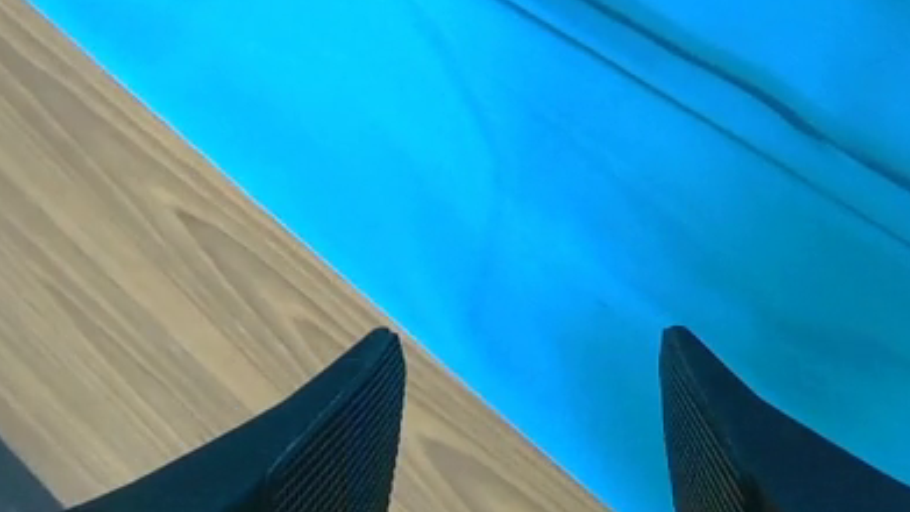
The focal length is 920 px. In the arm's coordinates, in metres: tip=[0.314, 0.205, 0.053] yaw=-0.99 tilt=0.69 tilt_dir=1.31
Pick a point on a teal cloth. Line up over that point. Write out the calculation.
Teal cloth: at (822, 19)
Where the gripper would land: (623, 269)
Gap right in the image ~ 0.034 m
Gap up in the image ~ 0.050 m
Image right, in the arm's axes = (cos(yaw), sin(yaw)) = (cos(-0.99), sin(-0.99)) = (0.549, -0.836)
Image up, in the arm's axes = (-sin(yaw), cos(yaw)) = (0.836, 0.549)
Move = gap right * image right + gap up * image up = 0.034 * (0.549, -0.836) + 0.050 * (0.836, 0.549) = (0.060, -0.001) m
Goal = tip + move = (0.314, 0.205) + (0.060, -0.001) = (0.374, 0.204) m
Length of the move = sqrt(0.060**2 + (-0.001)**2) = 0.060 m
Already lined up (within 0.02 m)? 0.060 >= 0.02, so no
